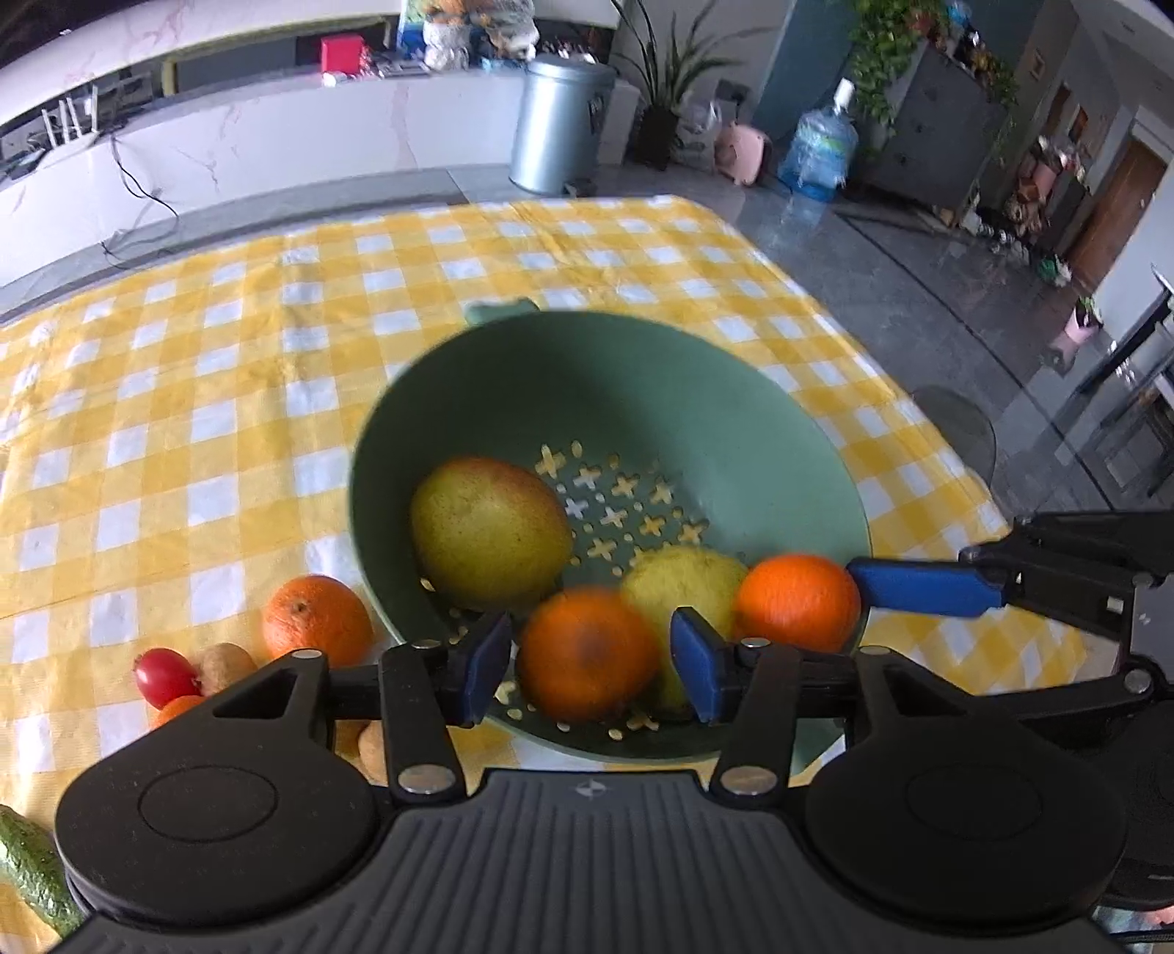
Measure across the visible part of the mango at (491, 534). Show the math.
Physical size ≈ 6.3 cm
Endpoints: (410, 531), (572, 538)
Size in pixels = √((572 − 410)² + (538 − 531)²) = 162 px
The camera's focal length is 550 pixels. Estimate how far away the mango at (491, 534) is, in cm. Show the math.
Distance = focal length × physical size ÷ size in pixels = 550 × 6.3 ÷ 162 = 21.4 cm
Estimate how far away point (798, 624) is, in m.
0.153
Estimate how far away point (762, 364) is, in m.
0.387
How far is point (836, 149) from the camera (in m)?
1.800
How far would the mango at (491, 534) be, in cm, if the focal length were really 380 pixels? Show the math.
Distance = focal length × physical size ÷ size in pixels = 380 × 6.3 ÷ 162 = 14.8 cm
